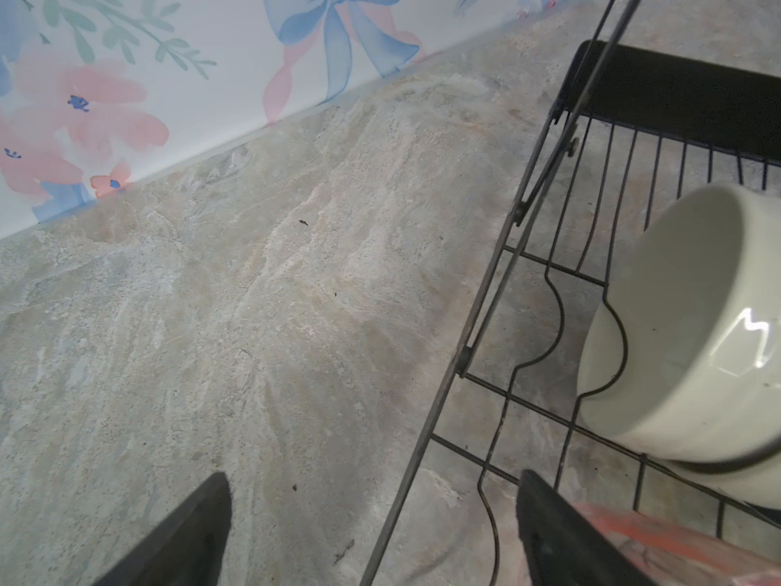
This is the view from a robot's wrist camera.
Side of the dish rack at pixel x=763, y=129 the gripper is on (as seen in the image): left
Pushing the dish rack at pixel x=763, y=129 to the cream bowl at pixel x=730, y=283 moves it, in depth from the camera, closer
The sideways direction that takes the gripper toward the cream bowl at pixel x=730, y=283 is right.
